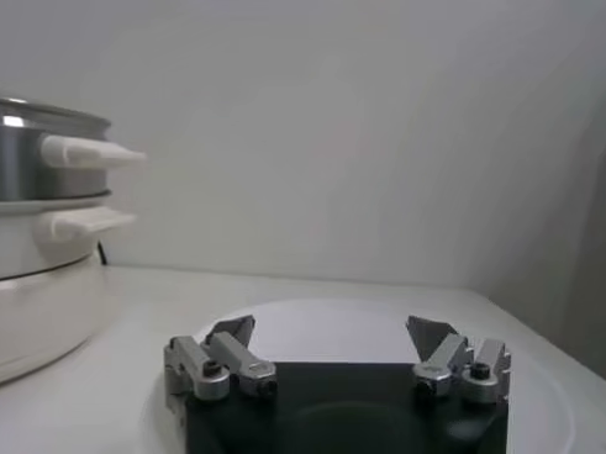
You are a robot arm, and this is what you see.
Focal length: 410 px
Prompt: How far into the scene is the surface at x=199, y=269, counting from the camera, in cm? Tell me briefly.
Response: Somewhere near 70.0 cm.

Prompt: Looking at this photo, is the surface at x=354, y=62 or the surface at x=595, y=358 farther from where the picture was taken? Tell me briefly.
Response: The surface at x=595, y=358, by depth.

Prompt: distance between the surface at x=161, y=339 and the surface at x=517, y=67, in cm? Tell me briefly.
Response: About 67.2 cm apart.

